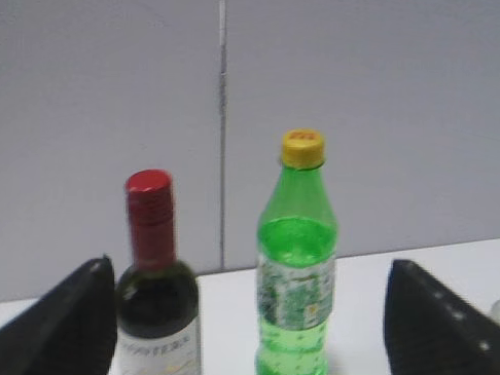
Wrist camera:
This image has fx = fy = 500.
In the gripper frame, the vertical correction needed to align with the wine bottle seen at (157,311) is 125 mm down.
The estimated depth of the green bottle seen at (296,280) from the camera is 358 mm.
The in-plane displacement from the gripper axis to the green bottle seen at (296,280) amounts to 37 mm right and 132 mm down.
